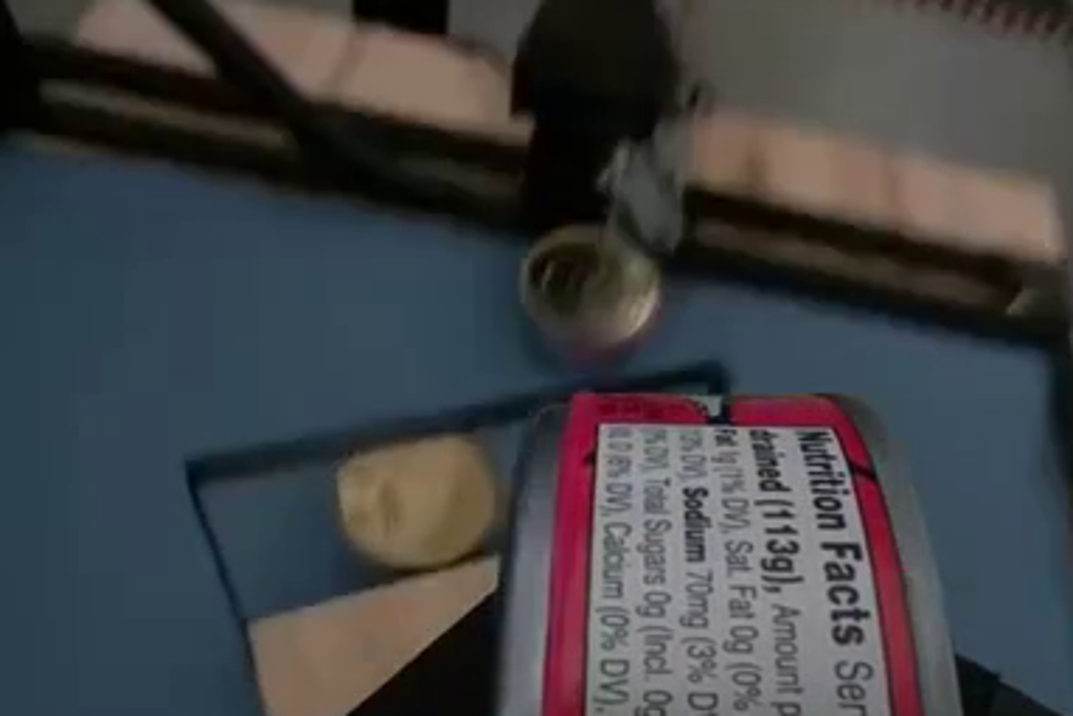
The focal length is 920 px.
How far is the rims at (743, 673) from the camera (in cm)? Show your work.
Physical size ≈ 3.5 cm
Edge pixels: (501, 673), (953, 673)
Apparent size = 953 - 501 = 452 px
Depth = focal length · physical size / apparent size = 920 · 3.5 / 452 = 7.1 cm
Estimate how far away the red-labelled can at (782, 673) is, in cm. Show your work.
Physical size ≈ 3.5 cm
Edge pixels: (501, 673), (953, 673)
Apparent size = 953 - 501 = 452 px
Depth = focal length · physical size / apparent size = 920 · 3.5 / 452 = 7.1 cm
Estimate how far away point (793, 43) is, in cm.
226.4
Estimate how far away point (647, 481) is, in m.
0.082
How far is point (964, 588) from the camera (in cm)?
53.9
